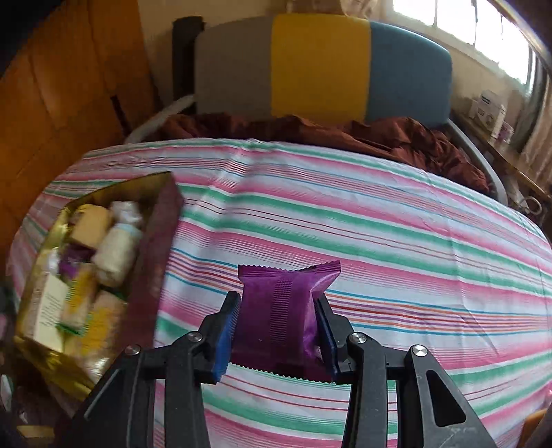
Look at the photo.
<question>how far apart the tin at <152, 269> and point <206, 322>
(Unit: inches)</question>
<answer>4.9</answer>
<question>Looking at this photo, what's the depth of point <374, 174>, in inches?</question>
<answer>11.6</answer>
<question>How far would I have to move to get from the purple snack packet at <281, 317> to the striped tablecloth at <380, 234> in a straight line, in inches?</question>
<answer>7.3</answer>
<question>Where along the depth axis is the purple snack packet at <281, 317>, counting from the camera, in inches?</question>
<answer>3.6</answer>
<question>From this vantage point, how far off is the striped tablecloth at <380, 234>, in inches?</question>
<answer>9.0</answer>
<question>Find the depth of the tin at <152, 269>. (Unit: inches)</question>
<answer>7.0</answer>
<question>From this vantage point, how far off is point <416, 94>, in inches?</question>
<answer>20.5</answer>
